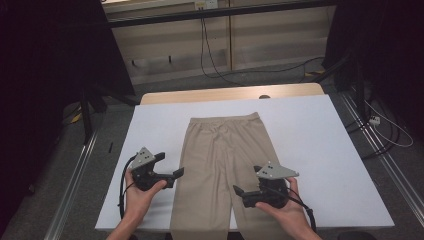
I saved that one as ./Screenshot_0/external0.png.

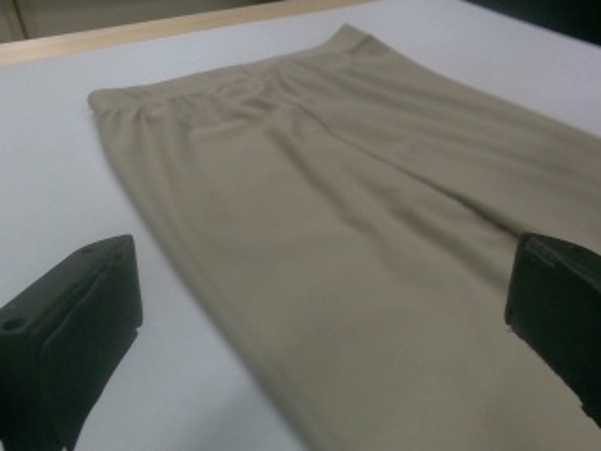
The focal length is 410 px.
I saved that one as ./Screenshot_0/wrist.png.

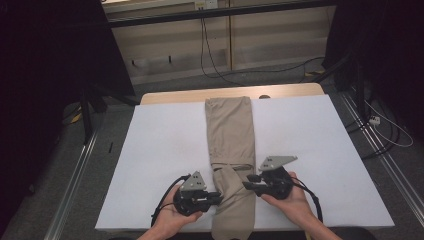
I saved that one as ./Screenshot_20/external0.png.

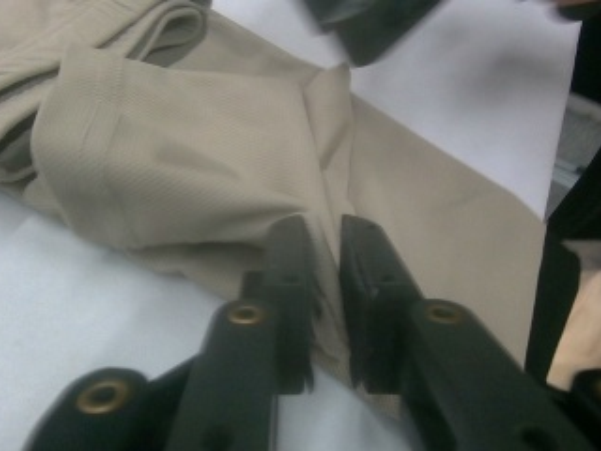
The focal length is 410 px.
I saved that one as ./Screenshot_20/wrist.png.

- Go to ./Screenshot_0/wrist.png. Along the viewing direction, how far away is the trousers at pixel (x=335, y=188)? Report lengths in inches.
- 9.4 inches.
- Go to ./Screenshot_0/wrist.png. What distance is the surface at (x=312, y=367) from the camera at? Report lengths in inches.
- 6.2 inches.
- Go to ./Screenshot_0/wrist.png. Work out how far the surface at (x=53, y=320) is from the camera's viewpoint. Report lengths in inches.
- 2.4 inches.
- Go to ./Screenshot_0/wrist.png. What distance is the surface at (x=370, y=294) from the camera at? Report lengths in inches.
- 7.4 inches.
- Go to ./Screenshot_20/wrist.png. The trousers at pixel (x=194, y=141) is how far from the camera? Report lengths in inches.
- 4.8 inches.
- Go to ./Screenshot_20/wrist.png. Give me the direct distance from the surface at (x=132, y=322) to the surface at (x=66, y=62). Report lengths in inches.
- 3.4 inches.
